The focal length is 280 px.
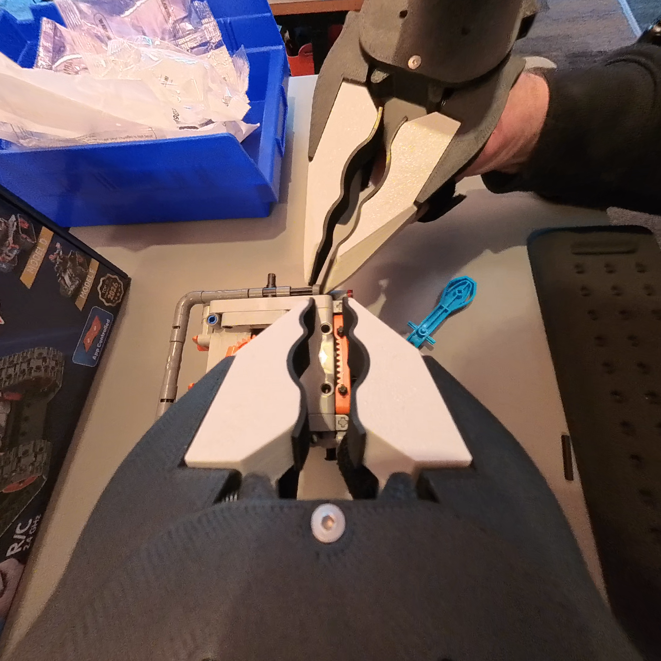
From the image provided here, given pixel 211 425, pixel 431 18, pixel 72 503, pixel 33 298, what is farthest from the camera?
pixel 72 503

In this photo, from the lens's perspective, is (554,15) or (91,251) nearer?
(91,251)

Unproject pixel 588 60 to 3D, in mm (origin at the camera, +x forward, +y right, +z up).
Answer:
(1523, 1415, 1482)

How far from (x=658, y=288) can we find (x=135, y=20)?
0.536 m

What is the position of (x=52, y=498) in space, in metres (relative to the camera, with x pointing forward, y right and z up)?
(0.231, -0.232, -0.140)

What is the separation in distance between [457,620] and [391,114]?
0.632ft

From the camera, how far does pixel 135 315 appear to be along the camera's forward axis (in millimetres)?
281

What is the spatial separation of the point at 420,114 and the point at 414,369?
139mm

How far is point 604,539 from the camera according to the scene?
0.188 m

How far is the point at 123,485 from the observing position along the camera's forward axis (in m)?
0.059

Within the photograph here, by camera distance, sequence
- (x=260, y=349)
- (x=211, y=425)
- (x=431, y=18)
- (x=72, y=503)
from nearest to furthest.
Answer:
(x=211, y=425) < (x=260, y=349) < (x=431, y=18) < (x=72, y=503)

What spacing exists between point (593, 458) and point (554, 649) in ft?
0.769

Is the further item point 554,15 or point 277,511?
point 554,15

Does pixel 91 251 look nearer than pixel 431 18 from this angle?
No

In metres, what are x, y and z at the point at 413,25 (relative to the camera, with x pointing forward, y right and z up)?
(0.127, 0.038, 0.140)

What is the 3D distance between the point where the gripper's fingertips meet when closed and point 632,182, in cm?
27.0

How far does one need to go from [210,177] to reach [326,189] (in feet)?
0.518

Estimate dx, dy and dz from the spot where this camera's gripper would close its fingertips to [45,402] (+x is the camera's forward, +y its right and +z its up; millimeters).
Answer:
(67, -224, -73)

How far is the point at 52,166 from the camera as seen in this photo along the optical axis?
0.232m

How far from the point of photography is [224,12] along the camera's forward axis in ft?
0.951

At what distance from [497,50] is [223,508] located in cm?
19.2

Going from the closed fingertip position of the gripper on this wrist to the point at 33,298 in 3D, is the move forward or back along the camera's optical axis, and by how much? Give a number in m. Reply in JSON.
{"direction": "forward", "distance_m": 0.052}

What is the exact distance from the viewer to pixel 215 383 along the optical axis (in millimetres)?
84

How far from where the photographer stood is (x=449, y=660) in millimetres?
36

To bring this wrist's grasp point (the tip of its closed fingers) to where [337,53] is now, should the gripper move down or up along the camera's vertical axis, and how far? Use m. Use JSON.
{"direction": "up", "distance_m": 0.125}

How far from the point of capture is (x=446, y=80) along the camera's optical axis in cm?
12.5

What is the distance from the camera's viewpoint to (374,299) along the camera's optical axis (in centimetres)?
26.6
